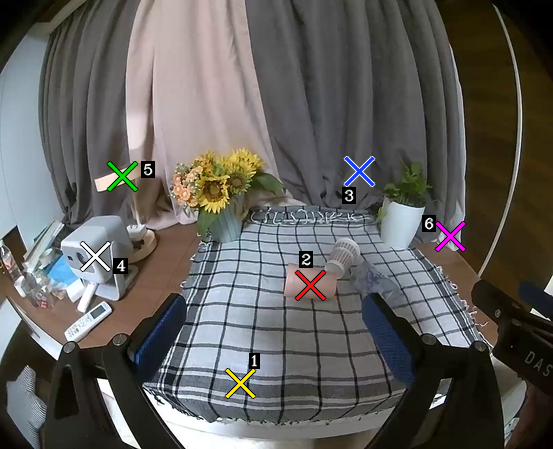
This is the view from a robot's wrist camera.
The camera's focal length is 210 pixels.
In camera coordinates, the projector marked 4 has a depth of 35.0 cm.
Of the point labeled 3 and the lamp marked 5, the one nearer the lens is the lamp marked 5.
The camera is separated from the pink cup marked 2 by 42.6 cm.
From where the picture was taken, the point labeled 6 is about 59.9 cm away.
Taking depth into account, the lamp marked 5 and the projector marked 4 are 23.4 cm apart.
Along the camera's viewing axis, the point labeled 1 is 28.7 cm out.
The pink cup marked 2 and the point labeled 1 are 23.9 cm apart.
